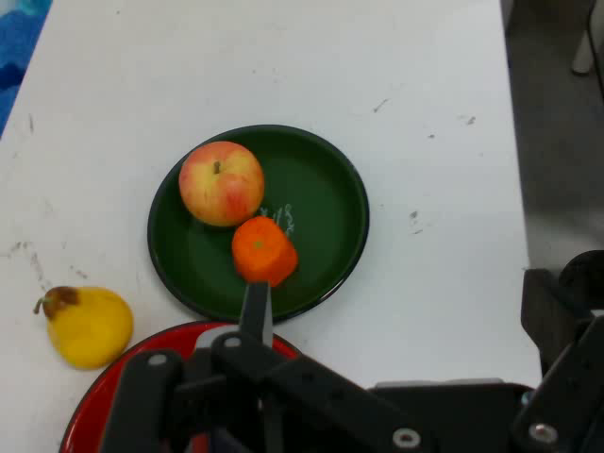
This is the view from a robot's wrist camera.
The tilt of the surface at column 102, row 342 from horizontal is 60°.
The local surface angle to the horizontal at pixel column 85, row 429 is 50°.
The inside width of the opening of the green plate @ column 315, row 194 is 209 millimetres.
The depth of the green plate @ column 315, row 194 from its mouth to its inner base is 30 millimetres.
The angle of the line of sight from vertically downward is 28°.
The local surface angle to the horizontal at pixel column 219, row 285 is 13°.
